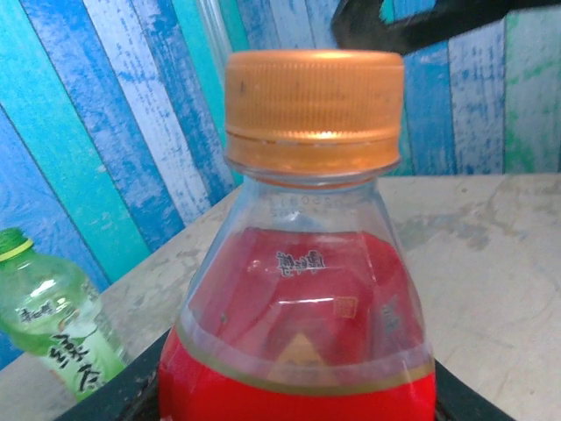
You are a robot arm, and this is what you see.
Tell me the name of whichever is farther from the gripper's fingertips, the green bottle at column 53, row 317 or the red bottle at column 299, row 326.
The green bottle.
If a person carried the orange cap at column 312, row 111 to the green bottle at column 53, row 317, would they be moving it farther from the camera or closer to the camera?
Farther.
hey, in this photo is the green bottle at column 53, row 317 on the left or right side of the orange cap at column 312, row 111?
Left.
